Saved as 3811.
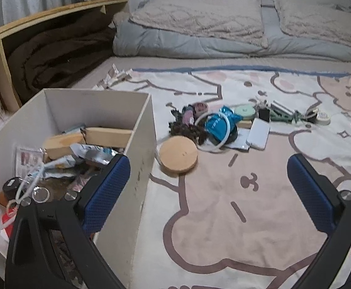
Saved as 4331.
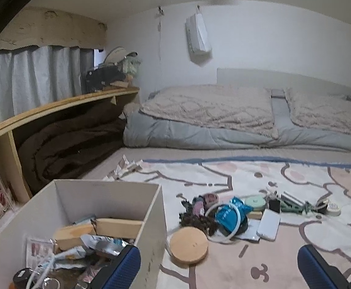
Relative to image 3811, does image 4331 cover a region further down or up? Up.
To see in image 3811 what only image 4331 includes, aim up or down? Up.
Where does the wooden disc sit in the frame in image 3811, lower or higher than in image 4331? Higher.
